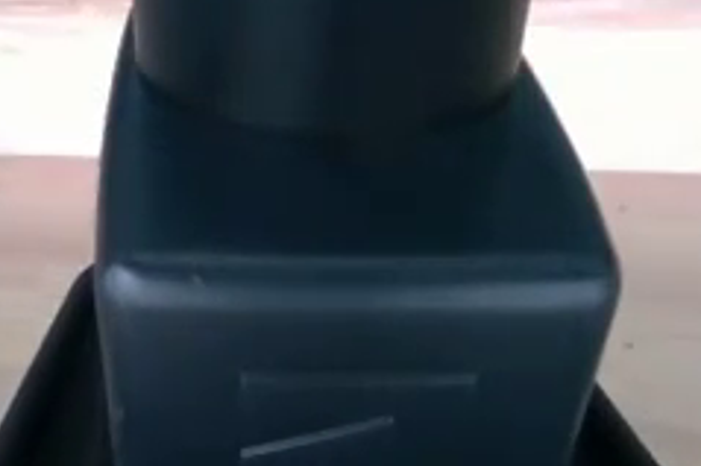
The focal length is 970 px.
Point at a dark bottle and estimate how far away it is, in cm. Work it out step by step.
Location: (362, 271)
Edge pixels: (98, 296), (614, 296)
Apparent span = 614 - 98 = 516 px
Physical span ≈ 3.5 cm
Depth = focal length × physical span / apparent span = 970 × 3.5 / 516 = 6.6 cm
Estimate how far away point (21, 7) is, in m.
0.572
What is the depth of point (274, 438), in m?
0.070
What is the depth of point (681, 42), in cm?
44.6
